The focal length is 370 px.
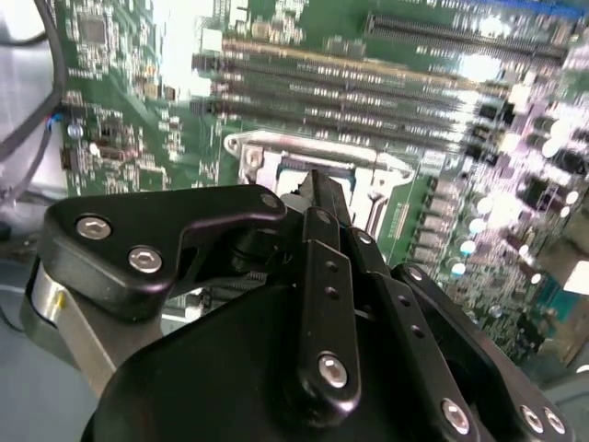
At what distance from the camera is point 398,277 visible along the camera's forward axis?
0.115 meters

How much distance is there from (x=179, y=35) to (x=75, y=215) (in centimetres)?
13.7

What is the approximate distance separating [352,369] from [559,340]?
20.6cm

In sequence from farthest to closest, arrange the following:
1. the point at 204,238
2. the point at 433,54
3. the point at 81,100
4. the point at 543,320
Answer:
the point at 543,320, the point at 81,100, the point at 433,54, the point at 204,238

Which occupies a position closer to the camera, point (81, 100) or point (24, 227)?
point (81, 100)

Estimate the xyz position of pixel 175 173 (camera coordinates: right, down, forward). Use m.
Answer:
(-0.067, -0.026, 0.207)

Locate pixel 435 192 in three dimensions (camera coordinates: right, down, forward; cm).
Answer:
(7.7, -1.4, 19.7)

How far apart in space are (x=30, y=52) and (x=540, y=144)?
270 millimetres

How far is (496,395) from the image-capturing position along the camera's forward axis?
82 millimetres

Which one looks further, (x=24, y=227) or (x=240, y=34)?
(x=24, y=227)

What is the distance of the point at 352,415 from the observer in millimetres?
65

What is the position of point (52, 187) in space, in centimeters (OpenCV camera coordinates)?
(-15.5, -2.0, 23.3)

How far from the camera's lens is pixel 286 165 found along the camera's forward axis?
194 millimetres

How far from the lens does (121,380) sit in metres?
0.055

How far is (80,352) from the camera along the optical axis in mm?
69

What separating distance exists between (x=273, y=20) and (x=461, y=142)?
111 millimetres

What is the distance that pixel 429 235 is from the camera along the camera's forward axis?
20.5 cm

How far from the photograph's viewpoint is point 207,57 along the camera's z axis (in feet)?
0.546

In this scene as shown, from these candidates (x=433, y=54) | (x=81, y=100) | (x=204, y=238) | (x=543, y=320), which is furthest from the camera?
(x=543, y=320)

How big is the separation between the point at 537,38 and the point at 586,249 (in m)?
0.108

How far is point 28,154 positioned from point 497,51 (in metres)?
0.265

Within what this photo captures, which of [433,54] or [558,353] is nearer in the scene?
[433,54]

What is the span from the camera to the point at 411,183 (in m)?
0.199
